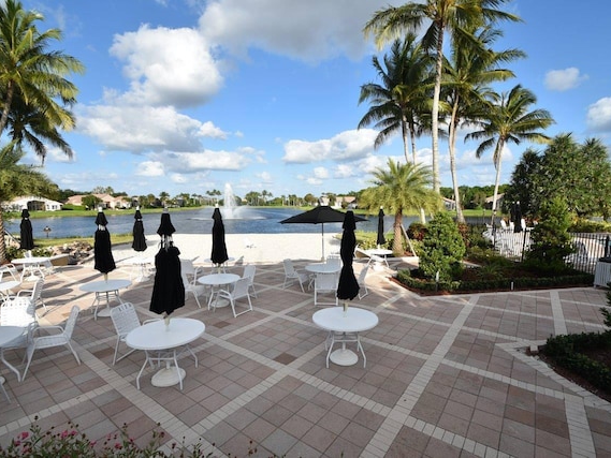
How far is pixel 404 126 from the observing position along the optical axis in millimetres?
22847

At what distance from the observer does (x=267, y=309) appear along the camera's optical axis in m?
8.13

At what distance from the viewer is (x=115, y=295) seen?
871 cm

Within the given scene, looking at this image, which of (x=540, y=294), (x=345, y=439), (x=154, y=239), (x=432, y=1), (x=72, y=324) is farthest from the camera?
(x=154, y=239)

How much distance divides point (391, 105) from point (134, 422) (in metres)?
23.4

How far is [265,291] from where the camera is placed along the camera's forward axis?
32.4 feet

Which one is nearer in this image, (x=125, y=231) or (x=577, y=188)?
(x=577, y=188)

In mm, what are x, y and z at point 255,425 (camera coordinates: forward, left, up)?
(3833, 651, -2517)

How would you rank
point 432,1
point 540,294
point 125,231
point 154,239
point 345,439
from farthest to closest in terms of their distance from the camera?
point 125,231, point 154,239, point 432,1, point 540,294, point 345,439

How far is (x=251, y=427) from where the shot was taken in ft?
12.4

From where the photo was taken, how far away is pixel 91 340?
6221mm

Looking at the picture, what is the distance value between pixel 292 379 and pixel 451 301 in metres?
5.88

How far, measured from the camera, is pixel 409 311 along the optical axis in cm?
797

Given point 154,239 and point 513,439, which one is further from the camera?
point 154,239

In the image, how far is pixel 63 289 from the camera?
10.1 m

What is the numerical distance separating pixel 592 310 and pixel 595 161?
81.4ft

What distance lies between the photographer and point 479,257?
1372cm

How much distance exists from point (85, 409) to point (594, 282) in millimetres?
14211

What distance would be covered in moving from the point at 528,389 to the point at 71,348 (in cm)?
761

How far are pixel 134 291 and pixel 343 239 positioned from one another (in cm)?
792

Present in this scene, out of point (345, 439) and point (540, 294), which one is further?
point (540, 294)

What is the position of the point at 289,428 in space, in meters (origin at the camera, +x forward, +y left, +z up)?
(3.78, 0.21, -2.51)

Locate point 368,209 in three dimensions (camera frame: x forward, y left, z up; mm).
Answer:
(15244, -3166, 963)
